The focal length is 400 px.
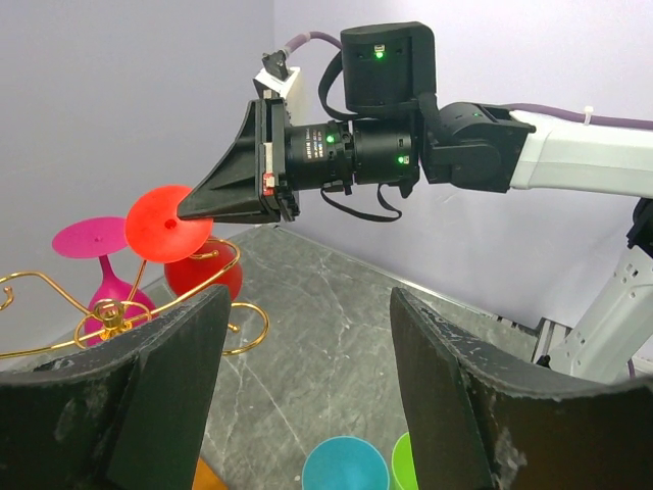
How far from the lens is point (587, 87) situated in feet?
1.984

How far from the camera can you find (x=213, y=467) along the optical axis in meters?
0.537

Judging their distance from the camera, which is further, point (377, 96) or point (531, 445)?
point (377, 96)

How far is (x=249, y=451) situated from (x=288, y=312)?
0.287 meters

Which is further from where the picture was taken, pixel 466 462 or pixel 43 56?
pixel 43 56

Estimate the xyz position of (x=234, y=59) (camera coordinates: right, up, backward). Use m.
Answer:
(-0.187, 0.385, -0.814)

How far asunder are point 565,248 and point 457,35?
426mm

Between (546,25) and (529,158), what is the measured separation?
42.6 cm

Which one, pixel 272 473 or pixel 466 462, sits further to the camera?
pixel 272 473

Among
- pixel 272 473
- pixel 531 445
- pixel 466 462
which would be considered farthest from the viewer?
pixel 272 473

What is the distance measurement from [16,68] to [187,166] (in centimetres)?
32.6

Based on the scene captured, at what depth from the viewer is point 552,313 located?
0.798 meters

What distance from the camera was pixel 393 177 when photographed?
342mm

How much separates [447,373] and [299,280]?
807mm

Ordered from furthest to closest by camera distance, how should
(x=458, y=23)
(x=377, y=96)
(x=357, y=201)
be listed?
(x=357, y=201) → (x=458, y=23) → (x=377, y=96)

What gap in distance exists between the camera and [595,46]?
1.904 ft

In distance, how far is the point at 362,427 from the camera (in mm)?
597

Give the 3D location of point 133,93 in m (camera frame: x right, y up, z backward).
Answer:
(-0.323, 0.259, -0.666)

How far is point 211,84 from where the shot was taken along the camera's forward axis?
79.1 centimetres

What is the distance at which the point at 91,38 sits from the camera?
0.583 m

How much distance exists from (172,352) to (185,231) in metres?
0.261

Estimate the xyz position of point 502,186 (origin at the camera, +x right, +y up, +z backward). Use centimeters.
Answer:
(14.8, 5.1, -33.2)

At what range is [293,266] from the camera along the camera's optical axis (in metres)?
0.925
